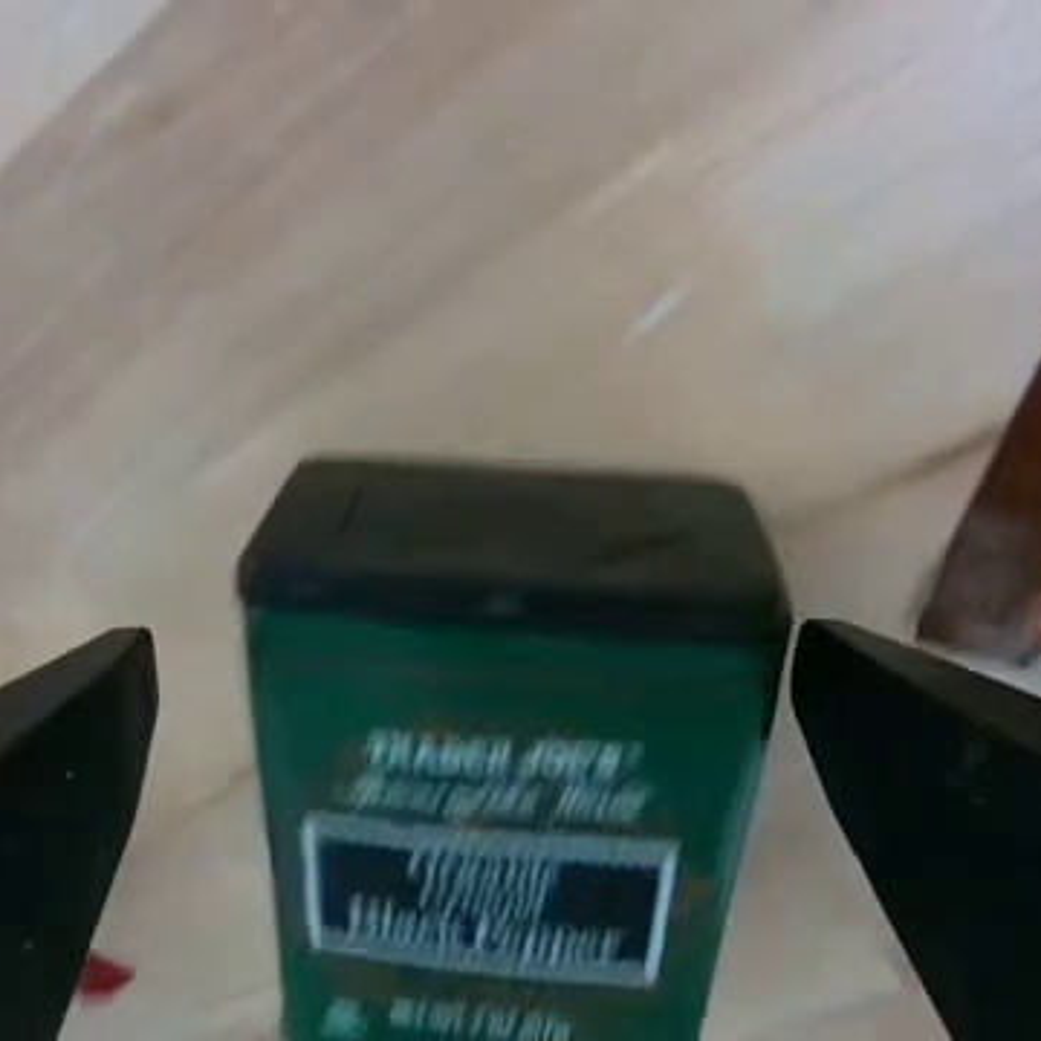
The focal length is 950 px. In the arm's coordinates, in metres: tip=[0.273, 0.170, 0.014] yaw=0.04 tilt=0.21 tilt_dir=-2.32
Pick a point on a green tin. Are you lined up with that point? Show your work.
Green tin: at (507, 735)
Going straight down, the gripper lands at: (501, 673)
Gap right in the picture ≈ 0.001 m
Gap up in the picture ≈ -0.001 m
Picture right, in the arm's axes = (cos(yaw), sin(yaw)) = (cos(0.04), sin(0.04)) = (0.999, 0.040)
Picture up, in the arm's axes = (-sin(yaw), cos(yaw)) = (-0.040, 0.999)
Move = gap right · picture right + gap up · picture up = 0.001 · (0.999, 0.040) + (-0.001) · (-0.040, 0.999) = (0.001, -0.001) m
Target = tip + move = (0.273, 0.170) + (0.001, -0.001) = (0.274, 0.169) m
Length of the move = √(0.001² + (-0.001)²) = 0.001 m
Lined up (within 0.02 m)? 0.001 < 0.02, so yes
